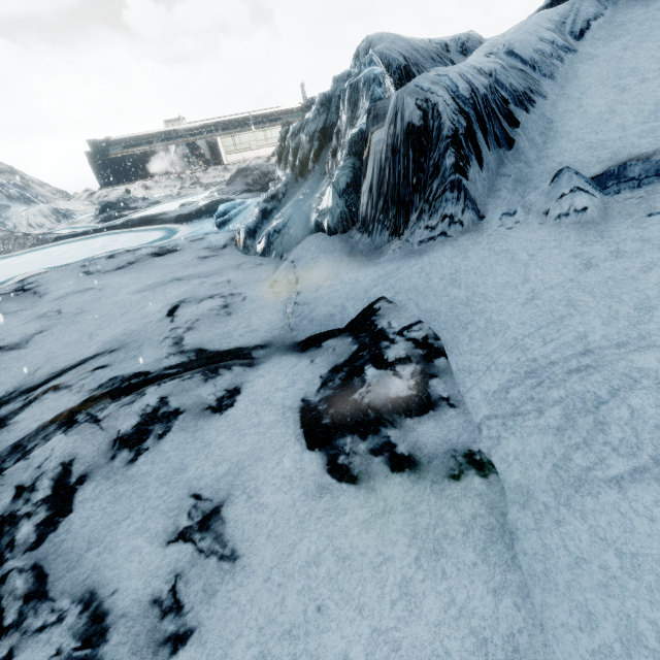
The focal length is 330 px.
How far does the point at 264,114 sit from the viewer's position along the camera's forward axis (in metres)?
38.4

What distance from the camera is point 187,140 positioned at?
36.6 metres

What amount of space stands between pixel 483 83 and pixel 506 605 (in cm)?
725

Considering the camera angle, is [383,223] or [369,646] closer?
[369,646]

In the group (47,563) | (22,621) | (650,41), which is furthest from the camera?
(650,41)

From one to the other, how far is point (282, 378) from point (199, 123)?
44358mm

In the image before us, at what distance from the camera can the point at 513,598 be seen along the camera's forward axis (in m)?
2.07

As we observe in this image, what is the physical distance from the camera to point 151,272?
1026 cm

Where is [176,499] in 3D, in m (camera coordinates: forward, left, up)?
(2.94, 1.36, -1.51)

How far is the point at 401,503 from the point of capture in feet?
8.71

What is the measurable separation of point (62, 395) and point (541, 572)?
5.77 metres

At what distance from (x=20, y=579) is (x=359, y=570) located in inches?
102

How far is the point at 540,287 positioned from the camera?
3859 mm

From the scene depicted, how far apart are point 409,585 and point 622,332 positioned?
2.80 metres

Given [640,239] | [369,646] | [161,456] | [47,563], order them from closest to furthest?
[369,646] < [47,563] < [161,456] < [640,239]

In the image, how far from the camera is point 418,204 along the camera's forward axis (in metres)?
5.88

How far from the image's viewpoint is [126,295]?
8.74 m

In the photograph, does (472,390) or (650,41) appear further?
(650,41)

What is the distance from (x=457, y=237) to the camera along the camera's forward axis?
5.16 m

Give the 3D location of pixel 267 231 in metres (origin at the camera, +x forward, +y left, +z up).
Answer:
(9.59, 1.81, 2.86)

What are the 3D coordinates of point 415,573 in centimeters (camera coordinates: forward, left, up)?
(229, -59, -169)

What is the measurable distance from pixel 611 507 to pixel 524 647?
1.04 meters

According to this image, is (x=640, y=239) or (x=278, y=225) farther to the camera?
(x=278, y=225)
